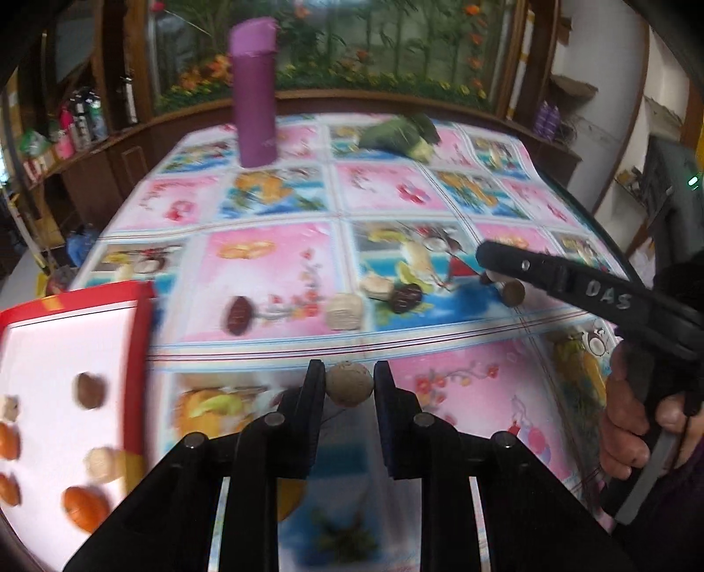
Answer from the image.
Question: Does the round tan fruit near [349, 388] fall at a range of less than 10 inches from the camera?
Answer: yes

Question: From this vantage point, how far off is point [412, 136], in inches?
Answer: 14 inches

Question: For my depth test, please say which of point [528, 322] and point [272, 380] is the farther object.
Answer: point [528, 322]

Question: If you measured from the camera, would the red tray near [141, 352] or point [295, 516] be closer?
Answer: point [295, 516]

Question: Along the camera's viewing axis, how much farther is point [548, 252] than point [317, 478], in inches?
Answer: 6 inches

